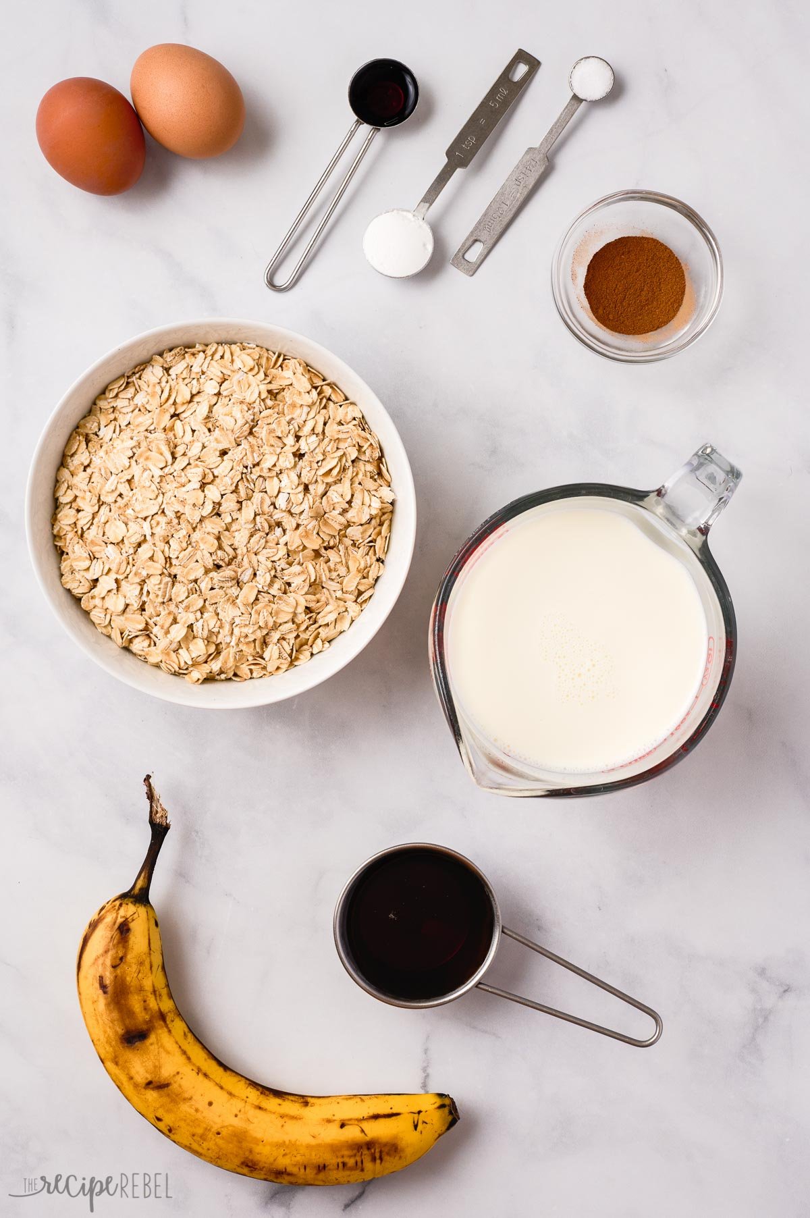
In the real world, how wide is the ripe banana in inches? 1.7
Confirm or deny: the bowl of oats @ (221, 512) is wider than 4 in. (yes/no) yes
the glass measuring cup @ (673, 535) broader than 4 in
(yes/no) yes
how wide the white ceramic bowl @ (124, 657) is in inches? 7.0
